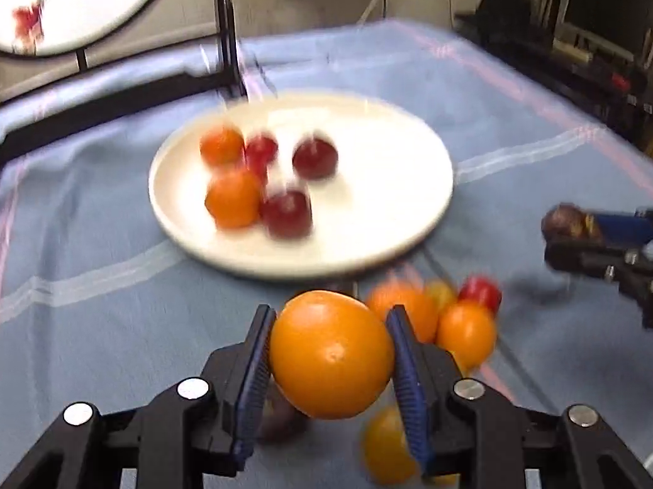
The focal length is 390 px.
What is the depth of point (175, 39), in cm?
37.4
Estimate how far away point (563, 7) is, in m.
1.200
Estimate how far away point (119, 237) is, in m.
0.291
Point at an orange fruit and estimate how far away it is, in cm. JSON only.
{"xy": [329, 347], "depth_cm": 9.2}
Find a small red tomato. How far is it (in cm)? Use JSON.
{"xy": [483, 291], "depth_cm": 22.9}
